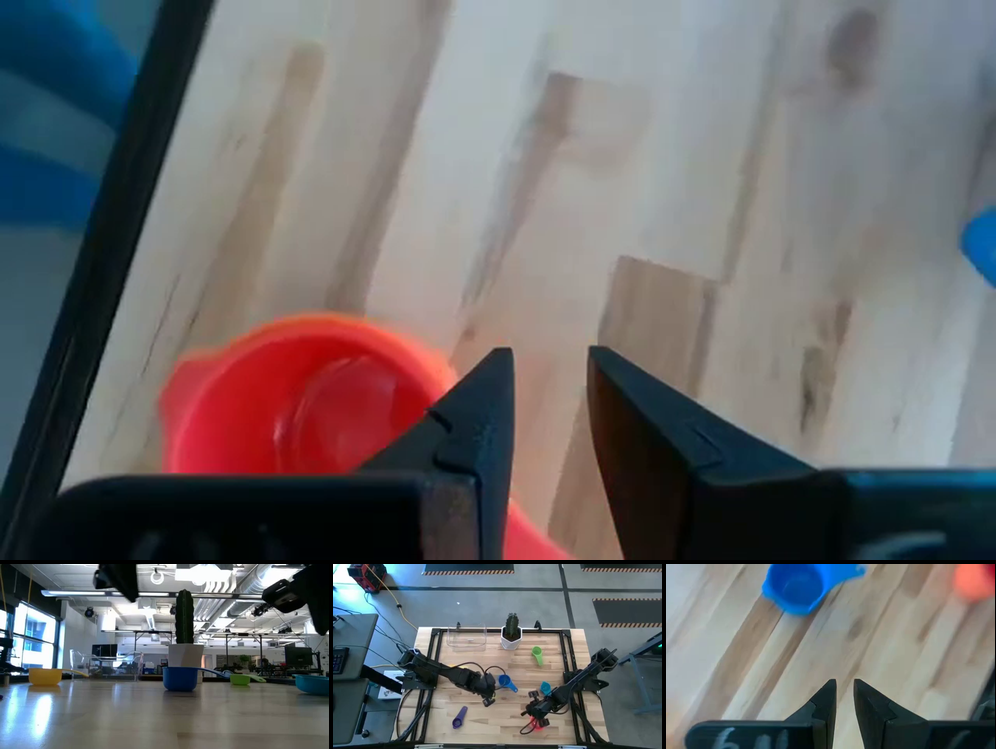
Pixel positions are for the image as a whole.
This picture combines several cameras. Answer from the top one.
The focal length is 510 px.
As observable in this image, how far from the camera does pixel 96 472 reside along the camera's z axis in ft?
0.64

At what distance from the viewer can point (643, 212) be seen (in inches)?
7.57

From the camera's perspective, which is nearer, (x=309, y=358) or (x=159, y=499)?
(x=159, y=499)

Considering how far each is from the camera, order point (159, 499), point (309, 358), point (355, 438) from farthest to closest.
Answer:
point (355, 438) → point (309, 358) → point (159, 499)

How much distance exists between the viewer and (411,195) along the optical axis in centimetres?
19.6

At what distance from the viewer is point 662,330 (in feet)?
0.62

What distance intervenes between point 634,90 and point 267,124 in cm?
14.6

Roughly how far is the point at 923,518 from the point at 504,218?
0.549 feet

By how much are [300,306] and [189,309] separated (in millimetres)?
45

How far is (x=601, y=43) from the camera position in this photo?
0.649ft

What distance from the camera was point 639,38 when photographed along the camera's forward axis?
0.20 meters

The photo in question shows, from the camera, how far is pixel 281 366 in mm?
157

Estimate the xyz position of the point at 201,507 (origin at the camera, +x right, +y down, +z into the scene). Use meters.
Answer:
(-0.021, 0.016, 0.035)

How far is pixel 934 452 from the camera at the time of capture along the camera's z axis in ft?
0.60

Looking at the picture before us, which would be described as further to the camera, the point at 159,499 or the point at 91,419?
the point at 91,419

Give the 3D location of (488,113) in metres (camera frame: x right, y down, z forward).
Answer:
(-0.008, -0.066, 0.198)

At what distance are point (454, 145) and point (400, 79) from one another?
0.04m

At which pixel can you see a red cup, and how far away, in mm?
[303,413], 185 mm
